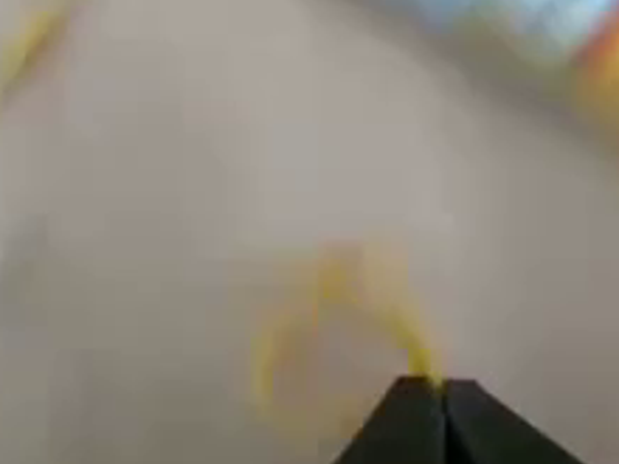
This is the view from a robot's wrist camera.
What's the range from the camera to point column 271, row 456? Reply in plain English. The camera's distance to point column 271, row 456 comes out to 12.6 cm.
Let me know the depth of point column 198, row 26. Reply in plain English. The range from the camera to point column 198, row 26 is 13.4 cm.
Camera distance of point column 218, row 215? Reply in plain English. Measured from the camera, point column 218, row 215 is 13.0 cm away.
